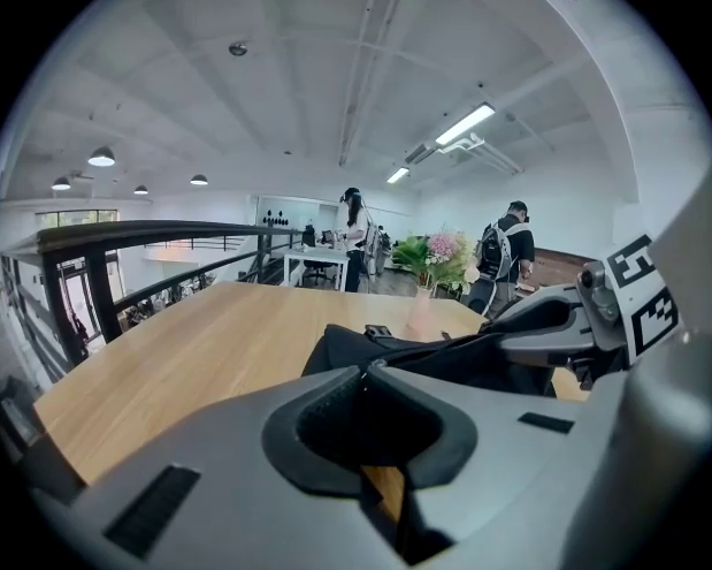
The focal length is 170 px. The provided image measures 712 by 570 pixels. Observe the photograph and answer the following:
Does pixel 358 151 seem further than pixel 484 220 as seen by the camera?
Yes

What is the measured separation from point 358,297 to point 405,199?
5541 mm

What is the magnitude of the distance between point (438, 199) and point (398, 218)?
143.2 cm

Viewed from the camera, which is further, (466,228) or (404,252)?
(466,228)

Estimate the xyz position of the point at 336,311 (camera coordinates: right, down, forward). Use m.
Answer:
(-0.065, 0.088, 0.567)

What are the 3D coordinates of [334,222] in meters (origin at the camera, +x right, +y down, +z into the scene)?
(-0.742, -2.097, 5.620)

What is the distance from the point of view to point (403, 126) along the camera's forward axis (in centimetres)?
262.5

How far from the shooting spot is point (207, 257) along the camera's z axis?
13.906 feet

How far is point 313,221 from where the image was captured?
5.635 m

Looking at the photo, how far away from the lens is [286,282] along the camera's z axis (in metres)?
2.004

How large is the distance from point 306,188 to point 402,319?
566.8cm

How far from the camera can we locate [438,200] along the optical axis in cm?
427.7

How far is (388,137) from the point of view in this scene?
3.132 m

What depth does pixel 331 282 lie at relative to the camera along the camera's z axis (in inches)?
140.77

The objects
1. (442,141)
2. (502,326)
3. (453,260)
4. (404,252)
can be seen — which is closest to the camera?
(502,326)

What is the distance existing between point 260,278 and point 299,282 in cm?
151.8

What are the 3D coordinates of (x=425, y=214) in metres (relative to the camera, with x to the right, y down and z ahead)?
(2.148, -2.196, 4.955)

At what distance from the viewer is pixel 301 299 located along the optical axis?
0.622m

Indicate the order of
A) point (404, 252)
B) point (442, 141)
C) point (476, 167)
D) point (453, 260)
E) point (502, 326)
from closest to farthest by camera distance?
point (502, 326), point (453, 260), point (404, 252), point (442, 141), point (476, 167)

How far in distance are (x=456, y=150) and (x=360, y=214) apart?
260.1 centimetres

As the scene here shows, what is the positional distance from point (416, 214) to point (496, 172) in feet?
9.700

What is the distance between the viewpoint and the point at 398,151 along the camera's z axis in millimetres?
3577

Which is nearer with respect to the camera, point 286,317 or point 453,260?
point 453,260
